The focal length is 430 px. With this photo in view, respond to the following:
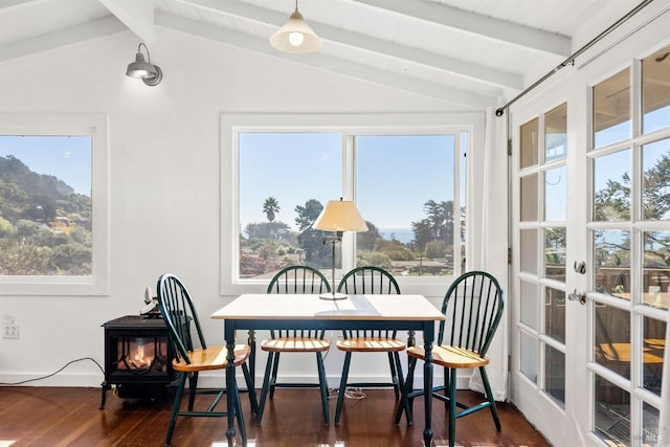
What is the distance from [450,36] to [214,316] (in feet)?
6.99

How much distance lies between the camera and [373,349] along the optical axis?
2703mm

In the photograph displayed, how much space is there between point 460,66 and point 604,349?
1.90 m

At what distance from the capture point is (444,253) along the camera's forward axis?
3381 millimetres

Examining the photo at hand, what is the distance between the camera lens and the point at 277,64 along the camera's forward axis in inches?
130

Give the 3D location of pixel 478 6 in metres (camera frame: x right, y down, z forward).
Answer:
(0.76, -1.14, 2.27)

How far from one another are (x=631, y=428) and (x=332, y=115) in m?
2.57

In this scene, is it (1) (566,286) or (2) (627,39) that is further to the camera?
(1) (566,286)

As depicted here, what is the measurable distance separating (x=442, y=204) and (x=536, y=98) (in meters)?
1.04

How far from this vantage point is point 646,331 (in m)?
1.71

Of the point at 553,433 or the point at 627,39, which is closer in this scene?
the point at 627,39

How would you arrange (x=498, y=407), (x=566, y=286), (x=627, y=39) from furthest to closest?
(x=498, y=407)
(x=566, y=286)
(x=627, y=39)

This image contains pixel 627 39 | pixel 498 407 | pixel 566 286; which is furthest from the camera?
pixel 498 407

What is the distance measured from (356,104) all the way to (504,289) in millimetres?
1728

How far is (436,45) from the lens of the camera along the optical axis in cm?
278

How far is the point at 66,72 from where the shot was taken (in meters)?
3.32

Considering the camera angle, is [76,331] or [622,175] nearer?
[622,175]

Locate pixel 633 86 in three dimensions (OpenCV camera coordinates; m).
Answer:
(1.23, -0.56, 1.77)

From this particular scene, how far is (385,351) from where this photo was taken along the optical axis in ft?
8.83

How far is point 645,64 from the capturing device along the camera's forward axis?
1.73 m

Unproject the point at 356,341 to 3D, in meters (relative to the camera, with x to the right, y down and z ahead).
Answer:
(0.14, 0.78, 2.86)

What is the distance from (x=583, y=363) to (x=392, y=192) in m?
1.76

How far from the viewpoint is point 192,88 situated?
3303mm
